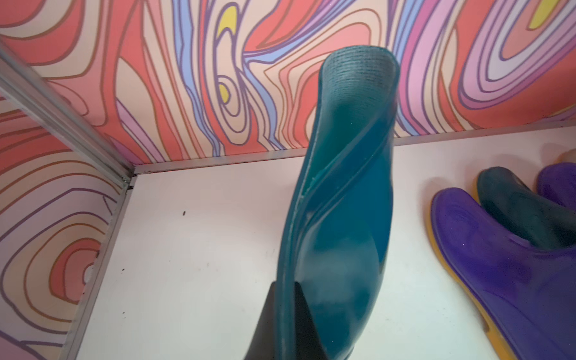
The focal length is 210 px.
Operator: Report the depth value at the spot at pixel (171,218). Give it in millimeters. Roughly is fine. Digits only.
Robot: 387
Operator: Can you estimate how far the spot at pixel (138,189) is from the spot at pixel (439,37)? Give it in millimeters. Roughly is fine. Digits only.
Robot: 578
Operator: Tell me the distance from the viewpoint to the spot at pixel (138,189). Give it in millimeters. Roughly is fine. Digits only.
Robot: 422
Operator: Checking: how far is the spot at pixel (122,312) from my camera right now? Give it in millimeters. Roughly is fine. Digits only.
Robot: 316
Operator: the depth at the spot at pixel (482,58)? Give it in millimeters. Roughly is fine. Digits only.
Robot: 356
